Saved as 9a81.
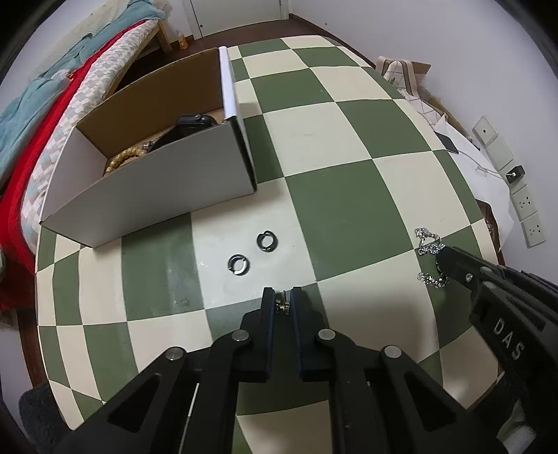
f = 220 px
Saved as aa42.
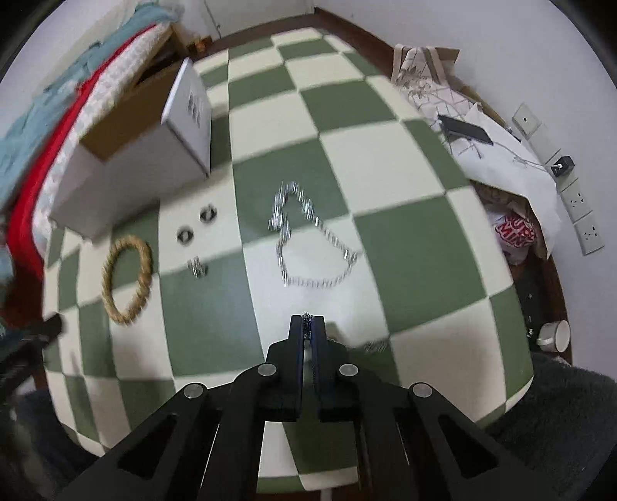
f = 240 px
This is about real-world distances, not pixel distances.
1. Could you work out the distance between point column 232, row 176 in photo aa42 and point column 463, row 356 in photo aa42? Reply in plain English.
Around 21.0 centimeters, point to point.
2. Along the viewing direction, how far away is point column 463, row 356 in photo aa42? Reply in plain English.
11.6 centimeters.
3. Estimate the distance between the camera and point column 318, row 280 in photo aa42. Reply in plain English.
Looks like 14.2 centimeters.
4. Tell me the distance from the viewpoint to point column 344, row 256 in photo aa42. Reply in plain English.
It's about 14.4 centimeters away.
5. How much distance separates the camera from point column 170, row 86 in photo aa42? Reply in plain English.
Its depth is about 16.6 centimeters.
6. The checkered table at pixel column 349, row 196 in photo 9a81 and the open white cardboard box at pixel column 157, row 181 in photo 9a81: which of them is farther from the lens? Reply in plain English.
the checkered table
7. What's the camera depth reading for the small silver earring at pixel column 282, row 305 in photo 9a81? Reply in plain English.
12.5 centimeters.
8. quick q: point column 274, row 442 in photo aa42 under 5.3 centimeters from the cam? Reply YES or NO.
NO
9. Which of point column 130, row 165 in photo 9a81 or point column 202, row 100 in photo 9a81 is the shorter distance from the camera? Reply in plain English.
It's point column 130, row 165 in photo 9a81.
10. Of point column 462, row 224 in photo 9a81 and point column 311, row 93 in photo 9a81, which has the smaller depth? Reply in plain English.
It's point column 462, row 224 in photo 9a81.
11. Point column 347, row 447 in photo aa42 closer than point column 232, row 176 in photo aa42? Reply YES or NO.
YES
